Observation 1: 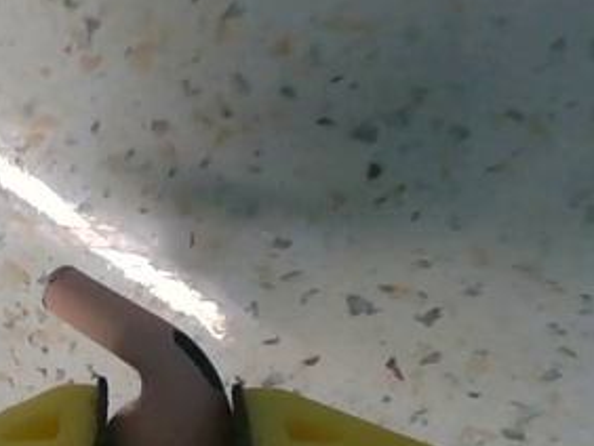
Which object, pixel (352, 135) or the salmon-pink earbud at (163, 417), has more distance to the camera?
pixel (352, 135)

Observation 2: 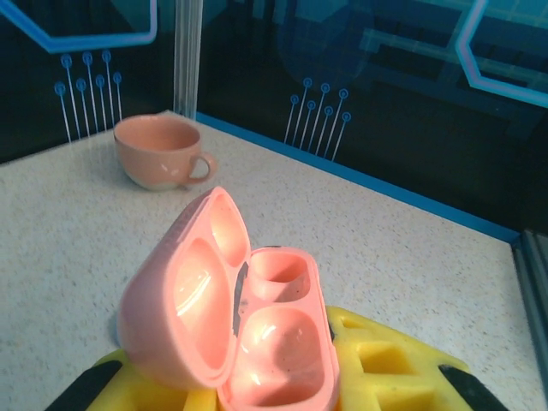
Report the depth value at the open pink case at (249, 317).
7.2 cm

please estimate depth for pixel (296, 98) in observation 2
66.2 cm

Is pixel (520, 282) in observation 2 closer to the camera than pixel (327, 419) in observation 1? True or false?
false

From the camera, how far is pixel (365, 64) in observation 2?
58.0 cm

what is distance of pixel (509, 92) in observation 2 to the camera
50.7 cm

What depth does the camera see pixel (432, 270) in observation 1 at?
12.0 cm

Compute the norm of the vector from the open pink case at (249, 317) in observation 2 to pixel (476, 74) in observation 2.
59.4 cm

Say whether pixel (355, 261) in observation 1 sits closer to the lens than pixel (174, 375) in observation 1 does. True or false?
false

